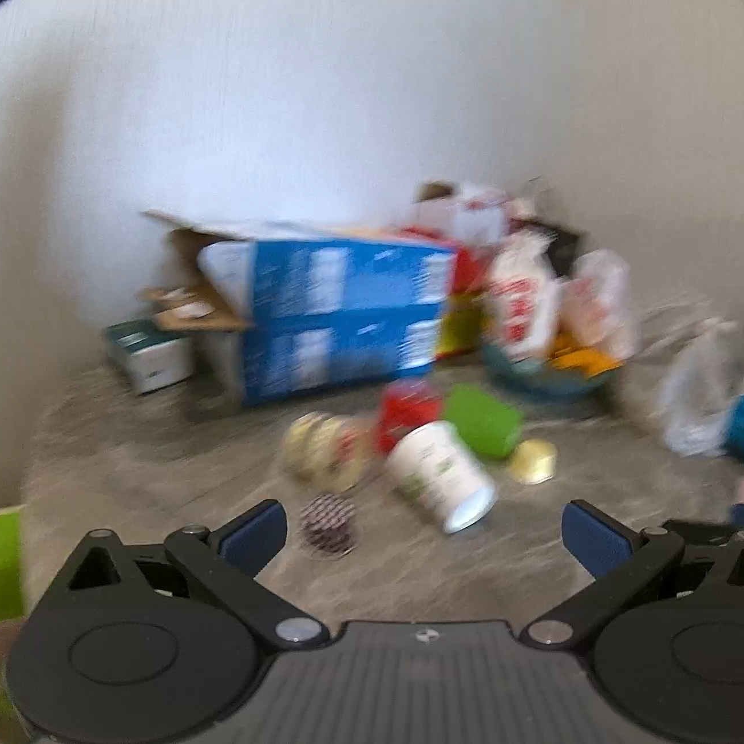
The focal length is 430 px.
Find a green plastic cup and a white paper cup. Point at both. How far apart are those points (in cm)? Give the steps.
Green plastic cup: pixel (488, 424), depth: about 44.4 cm
White paper cup: pixel (434, 469), depth: about 35.1 cm
Difference in the image plane: about 6.7 cm
Depth difference = 44.4 - 35.1 = 9.3 cm
Straight-line distance = sqrt(difference in the image plane^2 + depth difference^2) = sqrt(6.7^2 + 9.3^2) = 11.5 cm
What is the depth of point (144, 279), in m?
0.525
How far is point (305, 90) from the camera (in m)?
0.548
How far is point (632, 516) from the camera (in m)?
0.403
